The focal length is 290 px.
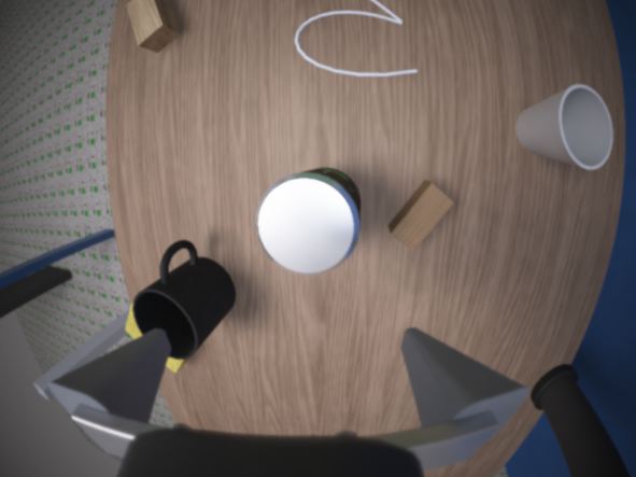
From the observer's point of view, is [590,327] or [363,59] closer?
[363,59]

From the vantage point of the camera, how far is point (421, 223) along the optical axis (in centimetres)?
25.4

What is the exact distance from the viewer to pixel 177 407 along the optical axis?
1.493 ft

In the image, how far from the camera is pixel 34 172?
4.973ft

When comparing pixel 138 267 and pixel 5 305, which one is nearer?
pixel 138 267

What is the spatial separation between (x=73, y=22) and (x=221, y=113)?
2.406 metres

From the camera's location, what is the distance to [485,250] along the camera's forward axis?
11.13 inches

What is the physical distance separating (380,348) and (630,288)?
44.5 centimetres

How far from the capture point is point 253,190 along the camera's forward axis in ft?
1.003

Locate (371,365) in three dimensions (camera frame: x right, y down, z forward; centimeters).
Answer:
(7.2, 16.7, 34.7)

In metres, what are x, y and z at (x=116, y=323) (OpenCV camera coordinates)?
(-1.190, 0.503, 1.344)

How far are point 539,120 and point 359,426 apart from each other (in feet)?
1.551

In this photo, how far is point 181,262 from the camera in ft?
1.143

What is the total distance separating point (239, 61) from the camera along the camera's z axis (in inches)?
10.49

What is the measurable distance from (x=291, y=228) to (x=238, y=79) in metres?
0.198

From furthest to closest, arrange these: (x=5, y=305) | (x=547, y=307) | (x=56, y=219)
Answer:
1. (x=56, y=219)
2. (x=5, y=305)
3. (x=547, y=307)

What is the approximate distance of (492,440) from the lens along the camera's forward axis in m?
0.365

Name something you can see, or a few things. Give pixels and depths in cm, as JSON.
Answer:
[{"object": "mug", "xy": [193, 294], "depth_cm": 26.9}, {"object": "can", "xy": [310, 221], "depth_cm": 19.1}, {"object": "cup", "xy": [578, 127], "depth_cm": 18.3}, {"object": "block", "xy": [420, 214], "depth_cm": 25.2}]
